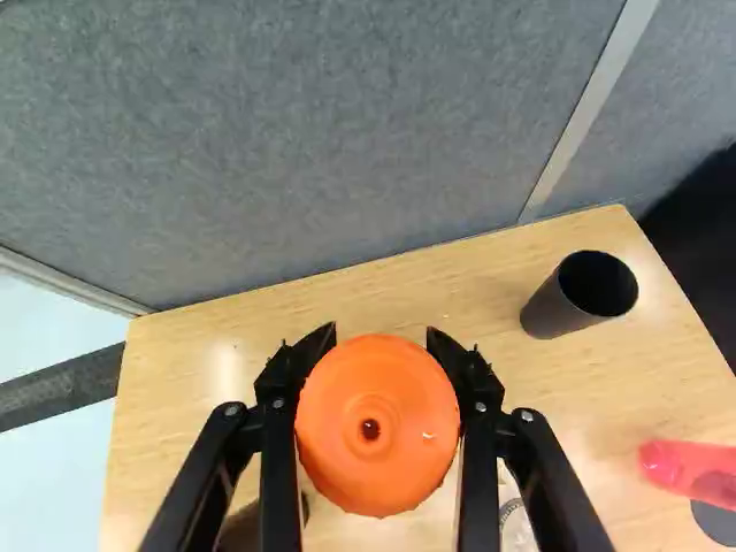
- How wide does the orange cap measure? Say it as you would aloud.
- seven centimetres
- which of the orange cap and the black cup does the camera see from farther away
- the black cup
